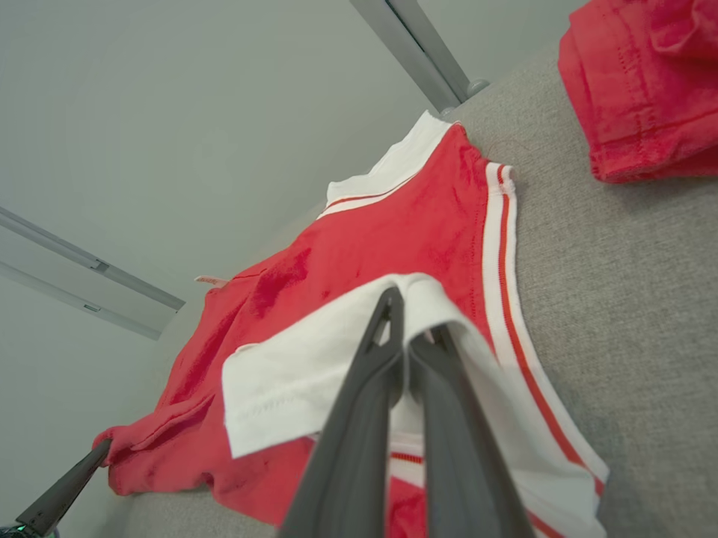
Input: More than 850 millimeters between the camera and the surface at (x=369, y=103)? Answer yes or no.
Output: no
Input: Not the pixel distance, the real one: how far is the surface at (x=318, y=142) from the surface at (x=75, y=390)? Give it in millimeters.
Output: ~772 millimeters
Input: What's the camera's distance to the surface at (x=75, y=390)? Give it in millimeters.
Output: ~856 millimeters
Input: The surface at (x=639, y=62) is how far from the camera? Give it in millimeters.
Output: ~113 millimeters
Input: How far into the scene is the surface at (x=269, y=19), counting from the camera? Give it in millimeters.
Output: ~538 millimeters
